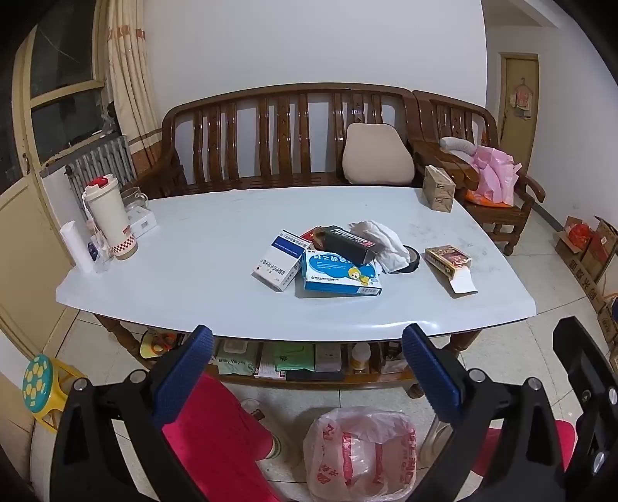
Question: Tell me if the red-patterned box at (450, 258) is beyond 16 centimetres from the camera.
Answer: yes

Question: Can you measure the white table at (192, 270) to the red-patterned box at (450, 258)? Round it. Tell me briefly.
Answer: Around 45 centimetres.

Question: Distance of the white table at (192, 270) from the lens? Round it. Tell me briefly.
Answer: About 40 centimetres.

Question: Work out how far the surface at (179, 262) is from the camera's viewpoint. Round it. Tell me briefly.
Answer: Approximately 42 centimetres.

